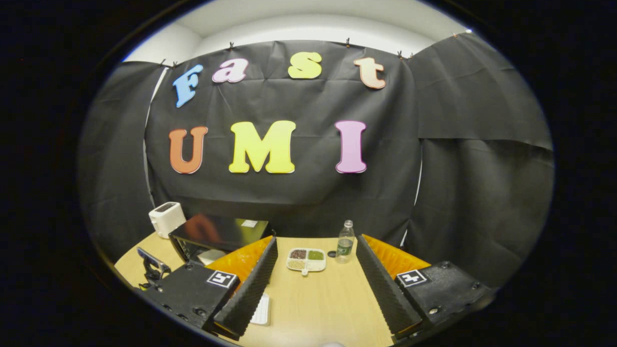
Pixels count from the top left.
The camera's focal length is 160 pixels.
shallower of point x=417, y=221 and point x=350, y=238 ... point x=350, y=238
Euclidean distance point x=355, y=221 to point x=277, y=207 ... 16.4 inches
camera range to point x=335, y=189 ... 30.5 inches
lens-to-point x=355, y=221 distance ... 31.3 inches
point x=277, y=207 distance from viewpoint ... 30.6 inches
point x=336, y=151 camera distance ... 29.7 inches
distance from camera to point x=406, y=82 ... 27.5 inches
